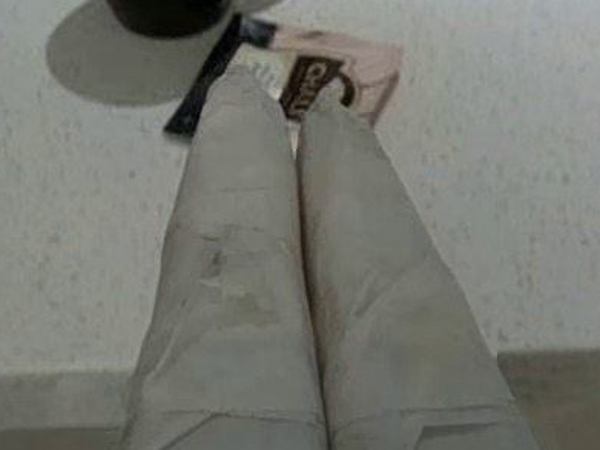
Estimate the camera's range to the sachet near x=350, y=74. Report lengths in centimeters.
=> It's roughly 45.7 cm from the lens.
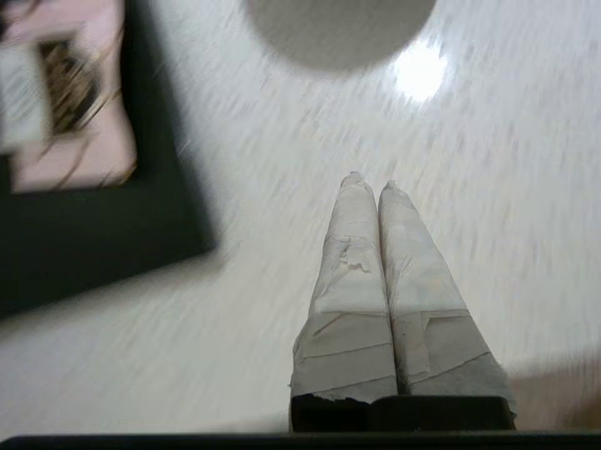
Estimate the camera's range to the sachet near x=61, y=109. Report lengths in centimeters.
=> It's roughly 19.9 cm from the lens.
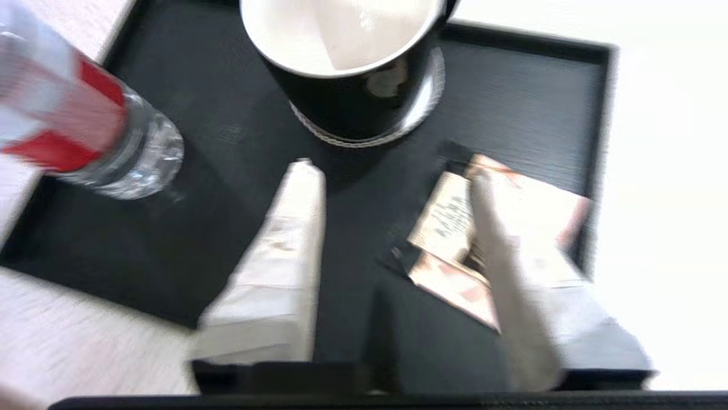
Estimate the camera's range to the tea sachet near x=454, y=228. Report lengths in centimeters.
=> It's roughly 20.4 cm from the lens.
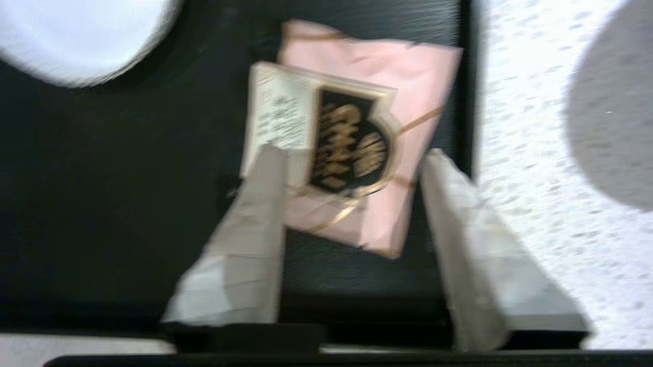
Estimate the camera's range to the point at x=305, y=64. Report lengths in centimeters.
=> It's roughly 12.7 cm from the lens.
